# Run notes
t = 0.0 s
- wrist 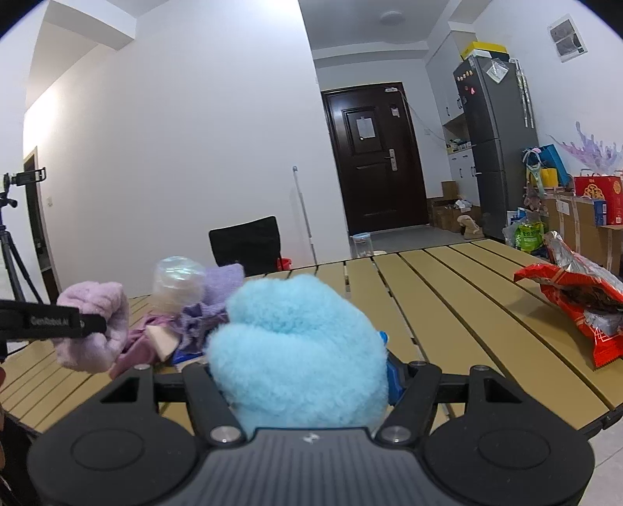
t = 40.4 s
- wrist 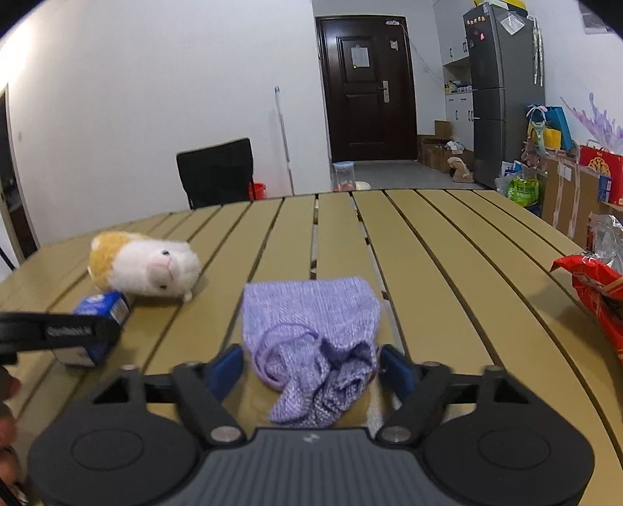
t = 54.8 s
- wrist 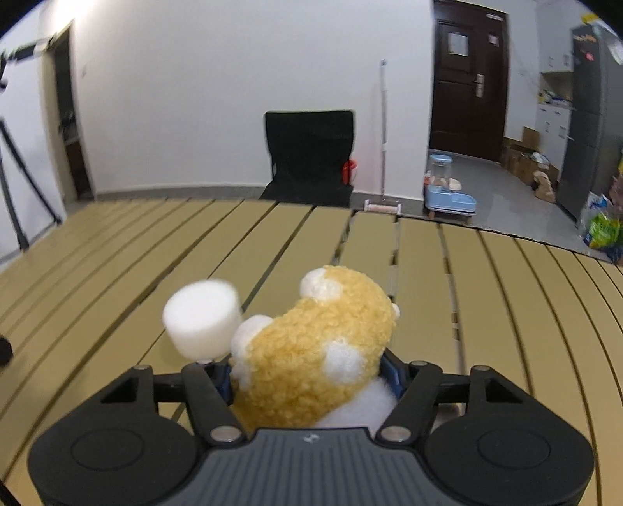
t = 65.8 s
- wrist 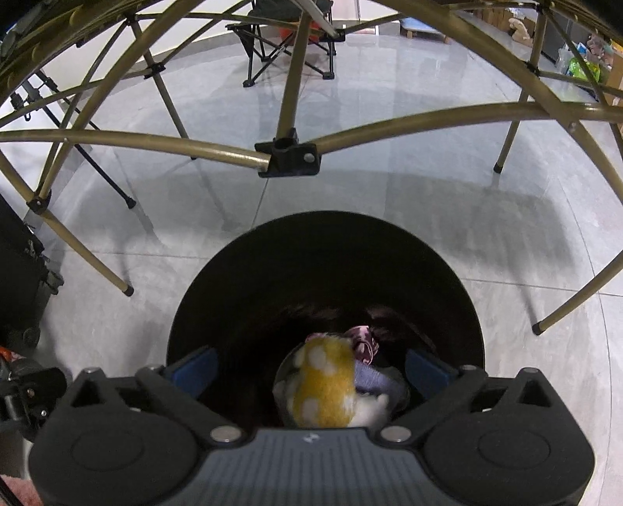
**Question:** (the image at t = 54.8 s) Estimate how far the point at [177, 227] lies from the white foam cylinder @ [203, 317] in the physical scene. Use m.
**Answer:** about 0.26 m

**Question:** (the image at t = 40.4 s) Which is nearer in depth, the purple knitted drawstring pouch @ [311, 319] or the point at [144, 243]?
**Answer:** the purple knitted drawstring pouch @ [311, 319]

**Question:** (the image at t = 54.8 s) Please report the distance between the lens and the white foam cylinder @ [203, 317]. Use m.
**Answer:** about 0.19 m

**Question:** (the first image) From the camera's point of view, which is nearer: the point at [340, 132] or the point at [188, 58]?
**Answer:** the point at [188, 58]

